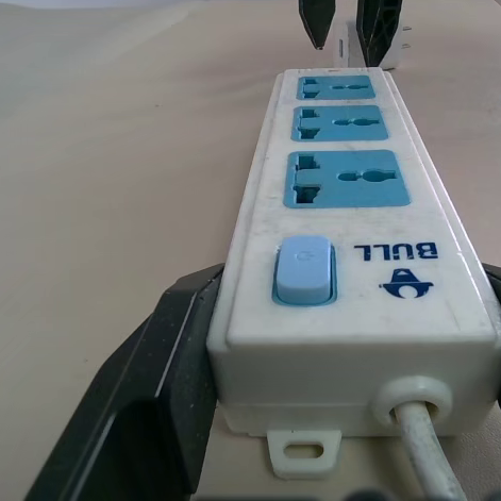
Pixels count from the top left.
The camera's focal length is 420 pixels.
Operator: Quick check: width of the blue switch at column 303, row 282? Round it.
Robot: 0.01 meters
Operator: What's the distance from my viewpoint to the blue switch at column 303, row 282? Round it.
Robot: 0.08 meters
